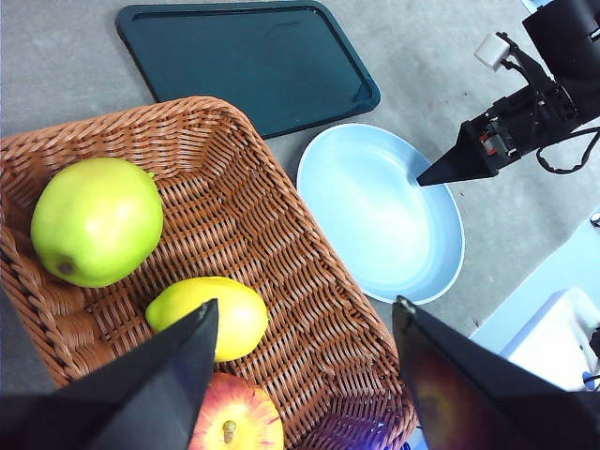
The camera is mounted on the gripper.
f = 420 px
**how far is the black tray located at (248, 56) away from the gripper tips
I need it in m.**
0.398

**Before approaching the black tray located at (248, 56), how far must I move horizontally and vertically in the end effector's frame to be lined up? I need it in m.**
left: 0.063, then up: 0.081

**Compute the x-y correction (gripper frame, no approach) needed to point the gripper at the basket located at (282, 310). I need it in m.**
left: 0.020, then down: 0.116

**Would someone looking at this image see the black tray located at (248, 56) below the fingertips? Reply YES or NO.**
NO

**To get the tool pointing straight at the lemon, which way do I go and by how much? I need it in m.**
left: 0.043, then down: 0.082

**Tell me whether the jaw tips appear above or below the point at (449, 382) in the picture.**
above

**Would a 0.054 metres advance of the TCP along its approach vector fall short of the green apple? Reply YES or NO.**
YES

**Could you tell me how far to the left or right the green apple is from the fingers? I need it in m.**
left: 0.120

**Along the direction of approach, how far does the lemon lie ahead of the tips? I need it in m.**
0.122

